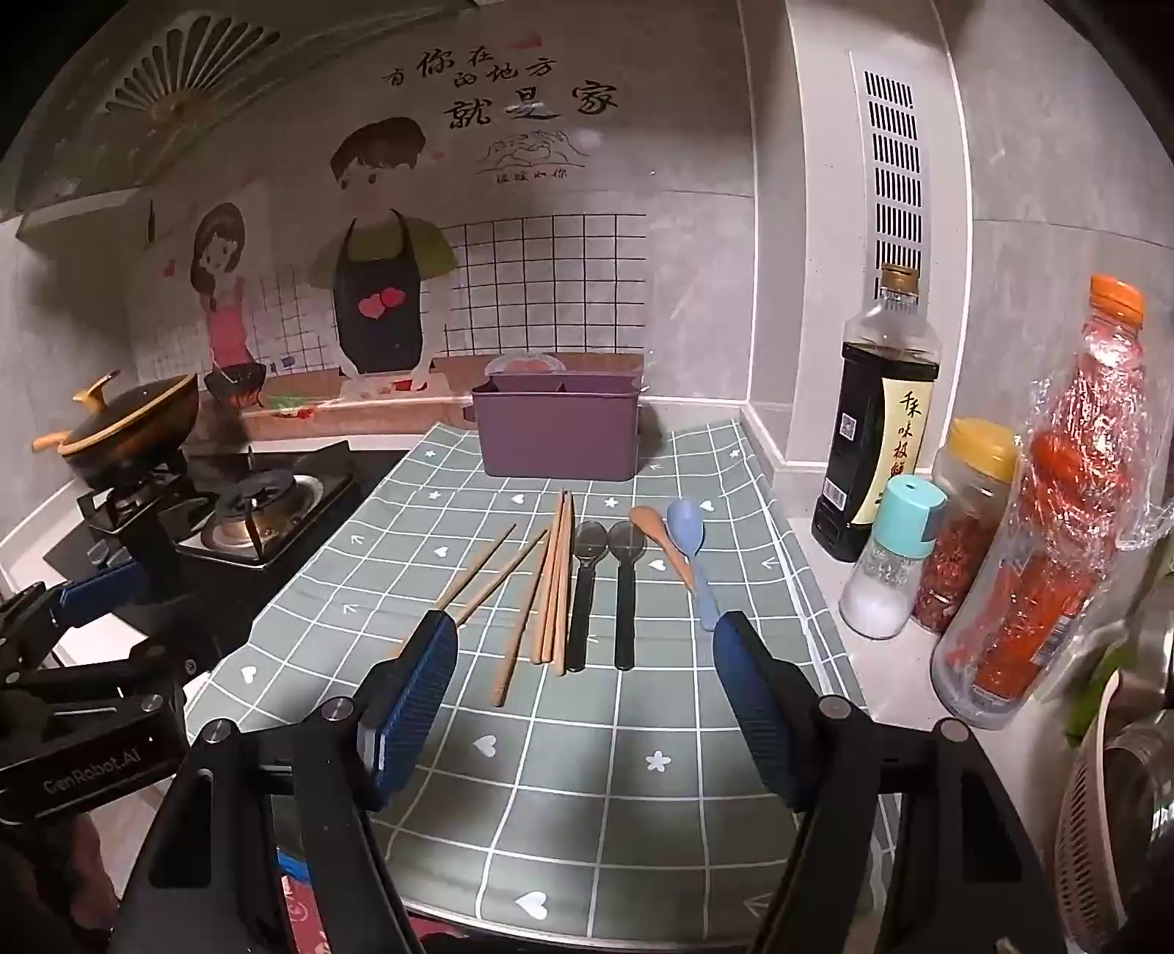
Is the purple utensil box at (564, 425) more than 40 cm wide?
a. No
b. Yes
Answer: a
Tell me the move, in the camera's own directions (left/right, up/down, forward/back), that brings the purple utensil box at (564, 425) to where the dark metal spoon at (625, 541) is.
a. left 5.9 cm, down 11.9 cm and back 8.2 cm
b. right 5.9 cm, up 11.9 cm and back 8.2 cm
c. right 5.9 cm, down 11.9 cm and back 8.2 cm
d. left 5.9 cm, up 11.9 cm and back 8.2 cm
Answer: c
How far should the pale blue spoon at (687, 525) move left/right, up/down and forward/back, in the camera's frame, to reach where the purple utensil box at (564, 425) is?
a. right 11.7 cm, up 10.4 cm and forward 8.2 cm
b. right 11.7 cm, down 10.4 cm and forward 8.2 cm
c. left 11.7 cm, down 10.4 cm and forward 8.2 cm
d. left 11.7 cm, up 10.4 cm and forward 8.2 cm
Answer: d
